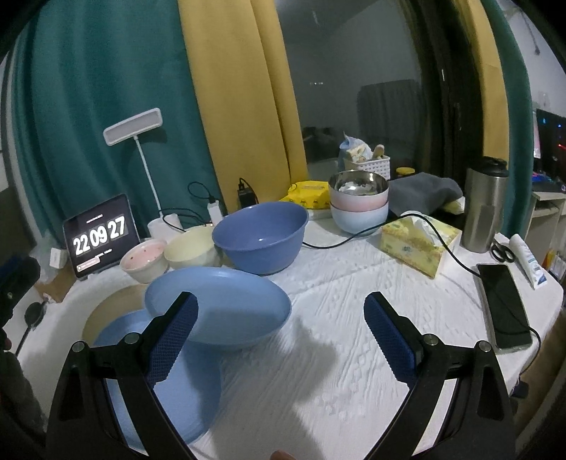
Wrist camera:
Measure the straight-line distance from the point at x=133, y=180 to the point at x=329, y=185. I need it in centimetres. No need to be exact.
Around 51cm, point to point.
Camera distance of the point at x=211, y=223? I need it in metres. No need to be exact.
I'd estimate 0.54m.
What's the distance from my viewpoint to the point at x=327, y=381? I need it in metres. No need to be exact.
It's about 0.19m away.
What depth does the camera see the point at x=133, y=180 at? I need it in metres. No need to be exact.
Approximately 0.49m.
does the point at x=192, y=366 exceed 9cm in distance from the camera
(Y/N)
Y
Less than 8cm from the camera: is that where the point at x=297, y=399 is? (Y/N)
N
